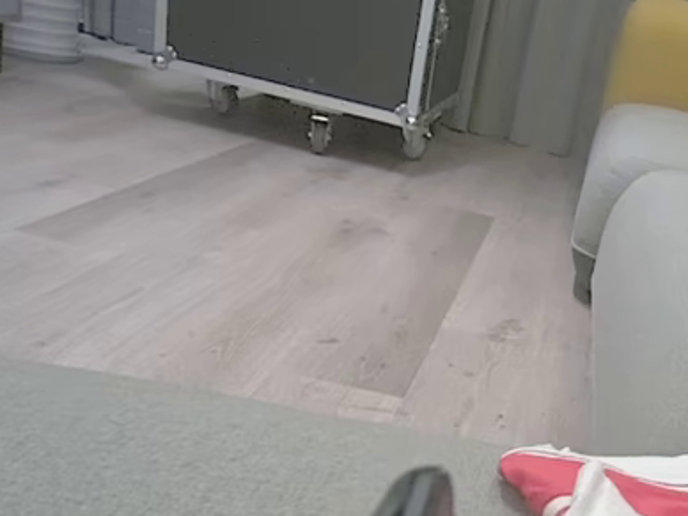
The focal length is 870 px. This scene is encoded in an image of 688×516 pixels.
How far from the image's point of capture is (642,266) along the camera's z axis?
1.006 m

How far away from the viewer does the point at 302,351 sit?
136.3 centimetres

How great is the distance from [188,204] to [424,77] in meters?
0.878

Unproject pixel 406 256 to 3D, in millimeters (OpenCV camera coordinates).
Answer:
(133, -4, 1894)

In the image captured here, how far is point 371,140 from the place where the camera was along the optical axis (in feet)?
9.879

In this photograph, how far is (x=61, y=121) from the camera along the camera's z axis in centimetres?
247.8

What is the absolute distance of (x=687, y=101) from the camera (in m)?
2.611

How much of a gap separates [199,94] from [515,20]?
1197 millimetres

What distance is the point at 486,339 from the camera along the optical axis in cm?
151.0

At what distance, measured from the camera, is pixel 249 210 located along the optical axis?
2.028m

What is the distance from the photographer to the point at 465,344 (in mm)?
1478

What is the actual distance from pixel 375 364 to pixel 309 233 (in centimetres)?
61.6

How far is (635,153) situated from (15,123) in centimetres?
146.2

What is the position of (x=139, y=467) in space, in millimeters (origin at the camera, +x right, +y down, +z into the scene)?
(-75, 79, 352)

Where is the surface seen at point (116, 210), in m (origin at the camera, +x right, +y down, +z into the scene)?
(-0.407, -0.077, 1.875)

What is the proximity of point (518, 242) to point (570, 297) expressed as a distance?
14.32 inches

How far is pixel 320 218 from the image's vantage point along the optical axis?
2.047 metres
